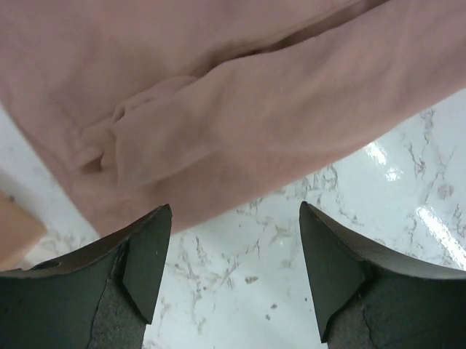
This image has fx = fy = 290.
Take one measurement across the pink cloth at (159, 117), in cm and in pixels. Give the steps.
Physical span ≈ 25.7 cm
Edge pixels: (13, 117), (407, 117)
Span in pixels = 407 - 13 = 394 px
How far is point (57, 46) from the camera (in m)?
0.178
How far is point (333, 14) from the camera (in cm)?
17.5
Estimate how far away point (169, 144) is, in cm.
16.9
